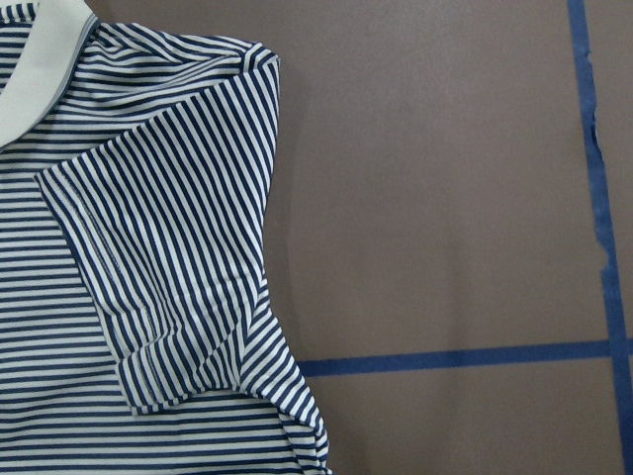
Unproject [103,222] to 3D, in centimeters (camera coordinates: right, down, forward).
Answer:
(-13.1, -0.8, 28.0)

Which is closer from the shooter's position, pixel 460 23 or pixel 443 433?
pixel 443 433

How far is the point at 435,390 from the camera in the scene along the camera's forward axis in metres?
0.27

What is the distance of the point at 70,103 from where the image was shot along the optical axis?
0.29 meters

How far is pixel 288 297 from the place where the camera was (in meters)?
0.28

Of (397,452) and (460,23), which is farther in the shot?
(460,23)

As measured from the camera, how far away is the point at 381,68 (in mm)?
287

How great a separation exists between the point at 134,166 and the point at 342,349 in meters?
0.17

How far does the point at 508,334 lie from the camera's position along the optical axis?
0.879ft

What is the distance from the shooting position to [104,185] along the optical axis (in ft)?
0.93

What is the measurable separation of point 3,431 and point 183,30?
0.894 ft

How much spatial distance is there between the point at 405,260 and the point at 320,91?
0.12 metres

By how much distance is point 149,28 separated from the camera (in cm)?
30.0

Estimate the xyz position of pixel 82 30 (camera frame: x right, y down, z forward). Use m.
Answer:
(-0.150, -0.131, 0.290)

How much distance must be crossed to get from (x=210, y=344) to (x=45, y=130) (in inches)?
6.79

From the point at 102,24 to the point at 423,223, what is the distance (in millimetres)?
243

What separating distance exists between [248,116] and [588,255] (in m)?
0.22

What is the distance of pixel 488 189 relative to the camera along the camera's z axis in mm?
276

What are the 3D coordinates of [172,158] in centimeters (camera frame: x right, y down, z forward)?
(-8.8, -4.7, 27.9)

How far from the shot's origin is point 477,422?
0.868ft

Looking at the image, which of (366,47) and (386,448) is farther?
(366,47)
